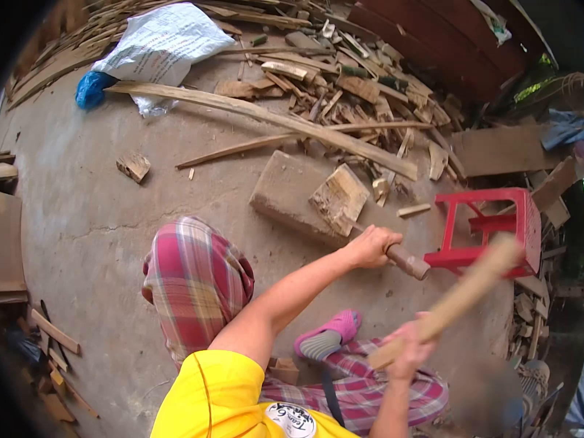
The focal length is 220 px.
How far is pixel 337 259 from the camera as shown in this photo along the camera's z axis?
1.311 ft

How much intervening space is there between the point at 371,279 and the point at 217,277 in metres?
0.64

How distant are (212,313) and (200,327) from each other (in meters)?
0.03

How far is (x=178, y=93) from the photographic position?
0.63m

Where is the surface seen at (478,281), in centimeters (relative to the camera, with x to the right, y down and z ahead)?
(24.6, 8.4, 21.2)

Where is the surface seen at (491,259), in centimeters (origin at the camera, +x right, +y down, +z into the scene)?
(26.3, 5.4, 20.6)

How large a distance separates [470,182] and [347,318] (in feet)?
3.81

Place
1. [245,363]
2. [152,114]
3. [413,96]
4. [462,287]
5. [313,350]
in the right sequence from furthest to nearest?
[413,96], [152,114], [313,350], [462,287], [245,363]

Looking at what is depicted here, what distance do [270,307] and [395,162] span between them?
2.232ft

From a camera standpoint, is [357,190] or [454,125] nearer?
[357,190]

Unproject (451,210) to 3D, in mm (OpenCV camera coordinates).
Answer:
(669, -41, 771)

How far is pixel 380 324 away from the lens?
739mm

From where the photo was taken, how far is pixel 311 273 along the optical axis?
1.194ft

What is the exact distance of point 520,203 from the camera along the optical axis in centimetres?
46.4

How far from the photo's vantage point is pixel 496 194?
574mm

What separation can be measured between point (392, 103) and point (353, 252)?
0.87 m

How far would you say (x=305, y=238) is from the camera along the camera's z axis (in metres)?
0.70

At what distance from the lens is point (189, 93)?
2.095 ft

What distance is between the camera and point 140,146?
612 millimetres

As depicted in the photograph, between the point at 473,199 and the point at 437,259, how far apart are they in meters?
0.30

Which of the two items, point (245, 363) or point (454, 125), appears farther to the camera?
point (454, 125)

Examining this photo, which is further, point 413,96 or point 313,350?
point 413,96

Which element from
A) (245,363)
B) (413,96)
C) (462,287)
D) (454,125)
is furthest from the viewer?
(454,125)
